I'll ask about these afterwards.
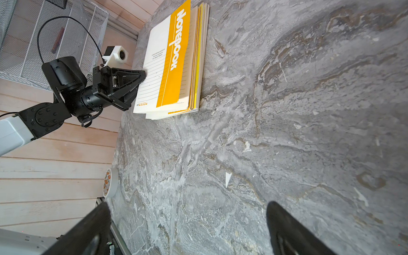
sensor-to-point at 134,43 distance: 74.9 centimetres
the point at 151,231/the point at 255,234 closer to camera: the point at 255,234
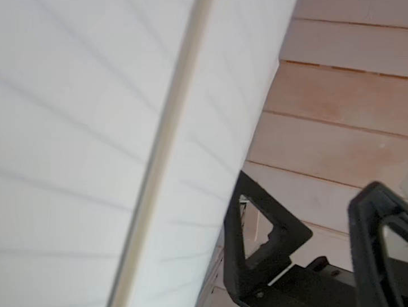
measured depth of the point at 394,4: 59.1 centimetres
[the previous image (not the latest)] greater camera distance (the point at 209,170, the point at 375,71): the point at 209,170
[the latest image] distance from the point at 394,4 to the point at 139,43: 59.9 centimetres
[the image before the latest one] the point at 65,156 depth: 57.1 centimetres
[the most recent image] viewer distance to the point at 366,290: 17.7 centimetres
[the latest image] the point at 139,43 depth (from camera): 5.5 centimetres
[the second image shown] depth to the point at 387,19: 59.3 centimetres
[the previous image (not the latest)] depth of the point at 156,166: 37.4 centimetres
